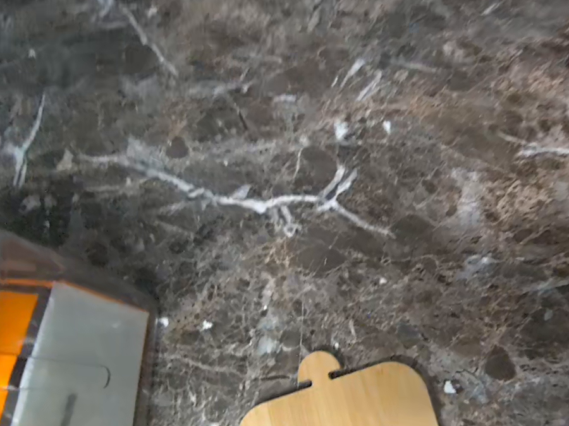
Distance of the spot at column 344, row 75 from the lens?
12.0 inches

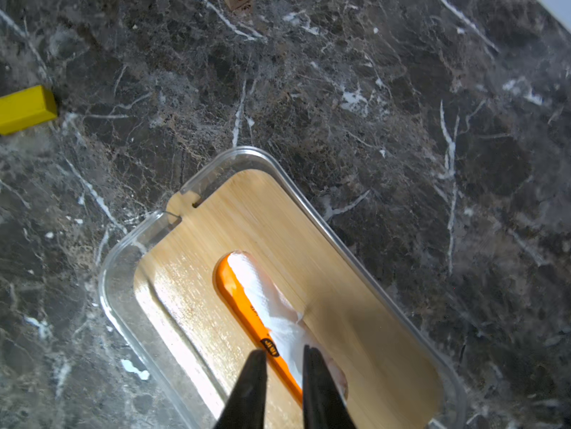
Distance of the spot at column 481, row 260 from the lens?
9.3 inches

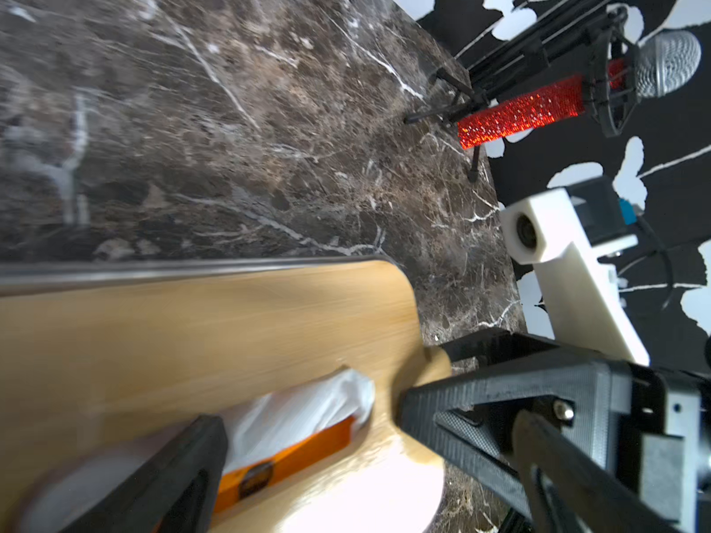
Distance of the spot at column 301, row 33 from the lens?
11.8 inches

